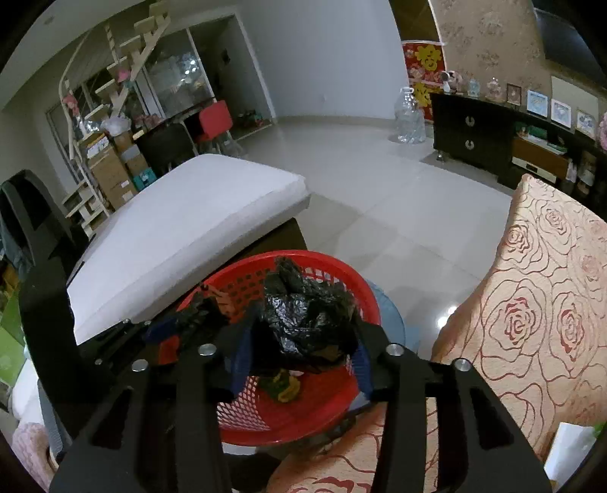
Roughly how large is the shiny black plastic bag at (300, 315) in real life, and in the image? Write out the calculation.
Actual span ≈ 4.4 cm
Opposite edges: (260, 315), (358, 315)
Apparent span = 358 − 260 = 98 px
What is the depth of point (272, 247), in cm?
56.5
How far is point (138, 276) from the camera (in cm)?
38.6
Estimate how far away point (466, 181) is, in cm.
99.8
